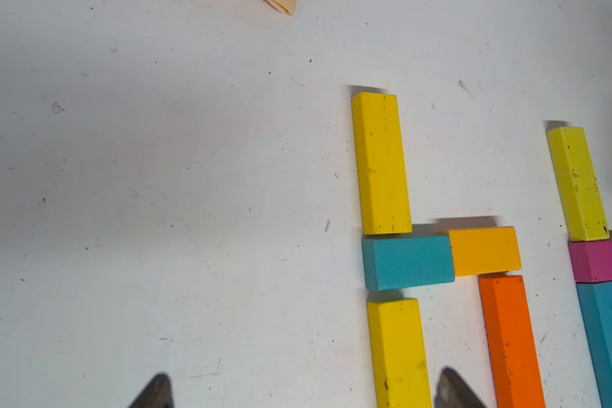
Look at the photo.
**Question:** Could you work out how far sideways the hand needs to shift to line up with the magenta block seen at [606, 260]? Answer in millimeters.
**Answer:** I'd say 244mm to the right.

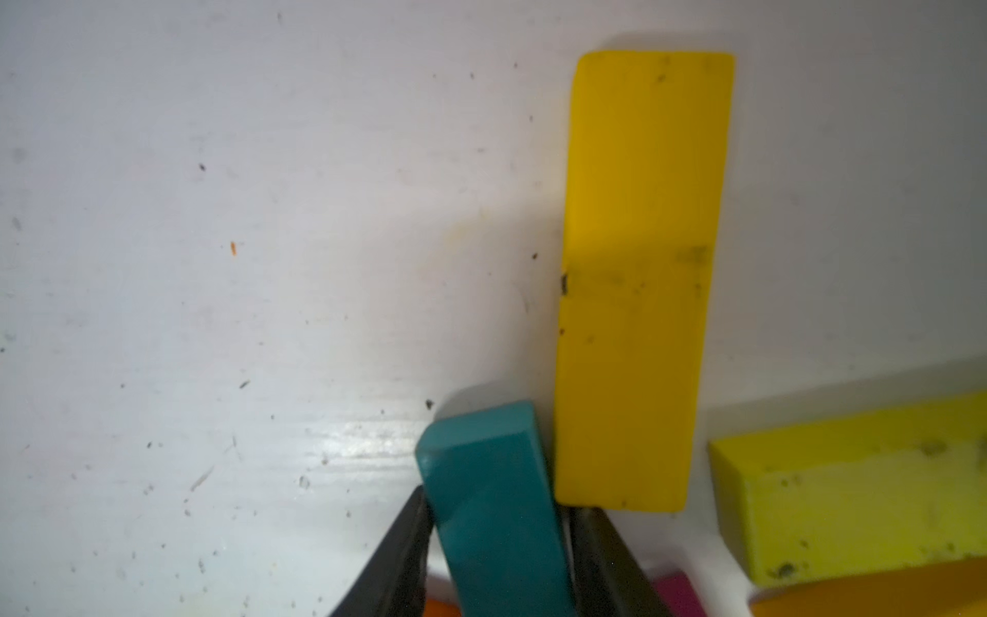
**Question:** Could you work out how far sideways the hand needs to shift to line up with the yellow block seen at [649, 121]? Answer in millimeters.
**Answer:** I'd say 31mm to the right.

